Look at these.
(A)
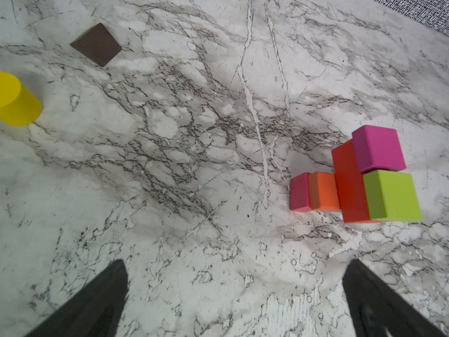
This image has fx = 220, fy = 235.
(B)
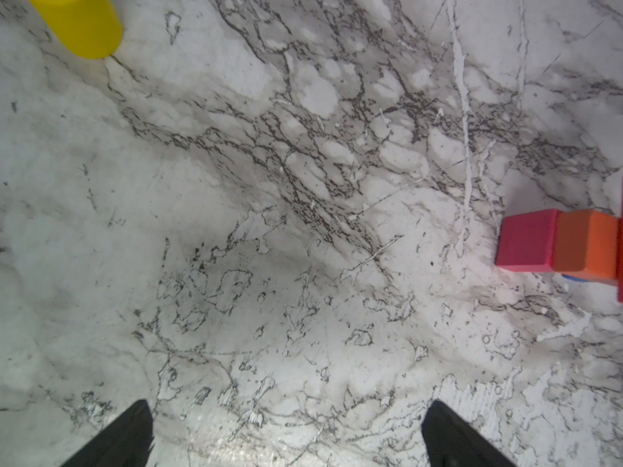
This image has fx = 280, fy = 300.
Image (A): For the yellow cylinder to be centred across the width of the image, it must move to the right.
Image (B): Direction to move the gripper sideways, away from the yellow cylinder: right.
